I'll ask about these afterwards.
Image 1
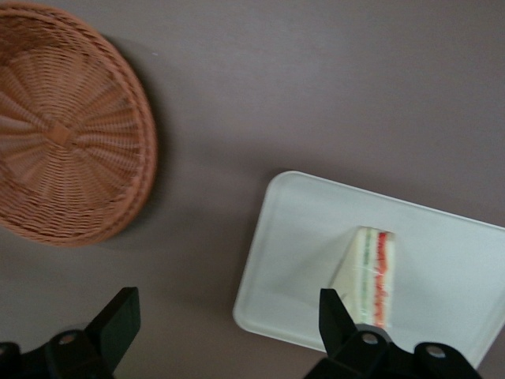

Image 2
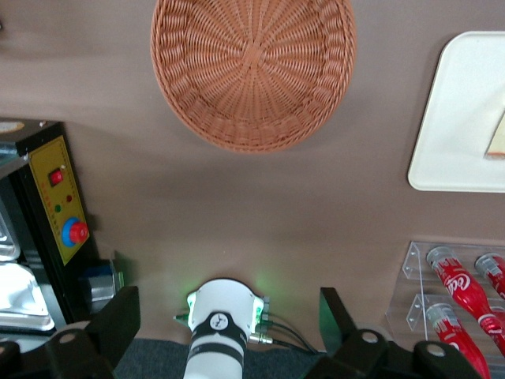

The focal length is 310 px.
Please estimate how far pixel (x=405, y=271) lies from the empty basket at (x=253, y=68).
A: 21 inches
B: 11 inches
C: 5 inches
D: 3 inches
A
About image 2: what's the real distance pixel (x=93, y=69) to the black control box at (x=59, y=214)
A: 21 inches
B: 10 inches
B
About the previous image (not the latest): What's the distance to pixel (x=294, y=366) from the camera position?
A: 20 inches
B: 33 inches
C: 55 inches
A
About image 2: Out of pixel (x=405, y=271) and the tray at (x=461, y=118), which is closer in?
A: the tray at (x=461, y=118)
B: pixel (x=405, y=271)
A
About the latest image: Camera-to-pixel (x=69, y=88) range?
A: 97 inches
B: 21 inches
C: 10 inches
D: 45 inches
B
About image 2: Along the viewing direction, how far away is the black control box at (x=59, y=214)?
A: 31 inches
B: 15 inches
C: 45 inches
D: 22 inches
D
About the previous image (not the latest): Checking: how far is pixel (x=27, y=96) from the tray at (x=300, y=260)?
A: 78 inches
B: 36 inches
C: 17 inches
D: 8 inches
C
